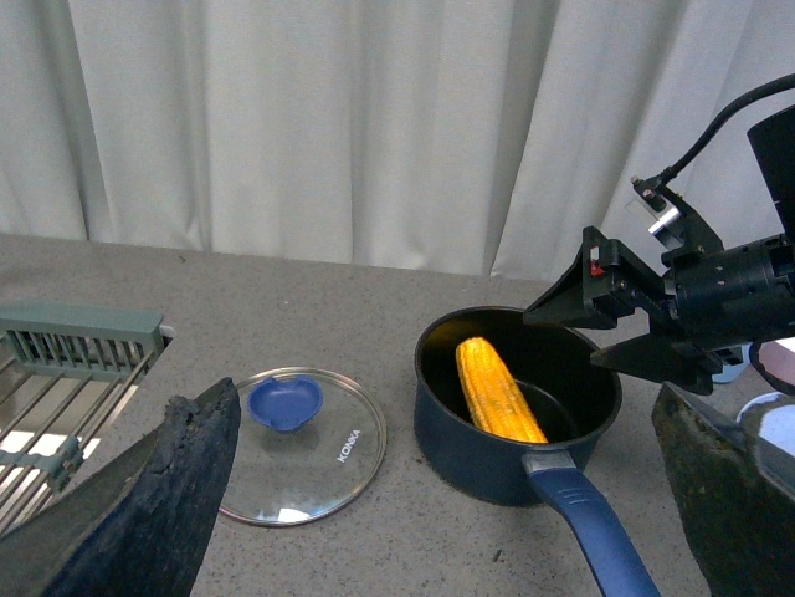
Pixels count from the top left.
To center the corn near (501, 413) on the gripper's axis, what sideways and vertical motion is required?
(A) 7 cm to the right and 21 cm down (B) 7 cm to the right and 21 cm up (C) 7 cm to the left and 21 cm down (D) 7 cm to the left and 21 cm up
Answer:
A
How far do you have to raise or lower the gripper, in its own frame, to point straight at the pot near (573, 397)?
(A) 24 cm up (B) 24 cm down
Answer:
B
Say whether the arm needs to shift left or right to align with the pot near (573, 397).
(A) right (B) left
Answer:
A
